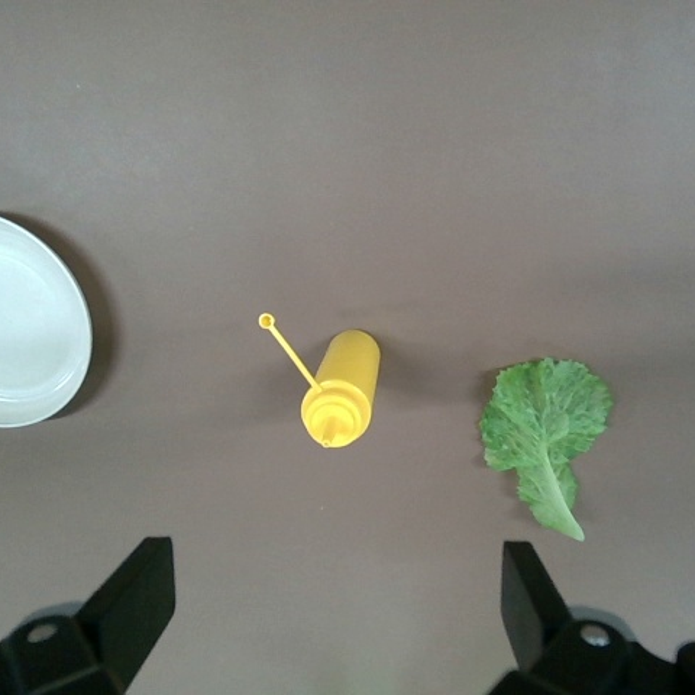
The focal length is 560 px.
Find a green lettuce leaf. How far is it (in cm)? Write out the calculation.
Location: (545, 413)
Edge pixels: (526, 503), (556, 361)
Apparent size = √((556 − 526)² + (503 − 361)²) = 145 px
True size ≈ 13.5 cm
Depth = focal length × true size ÷ apparent size = 560 × 13.5 ÷ 145 = 52.1 cm
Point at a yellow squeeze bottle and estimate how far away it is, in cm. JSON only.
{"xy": [336, 411], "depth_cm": 36.2}
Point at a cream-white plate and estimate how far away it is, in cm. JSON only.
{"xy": [2, 317], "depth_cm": 51.0}
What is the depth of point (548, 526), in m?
0.515
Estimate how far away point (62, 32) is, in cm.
44.4
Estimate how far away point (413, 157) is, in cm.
45.7
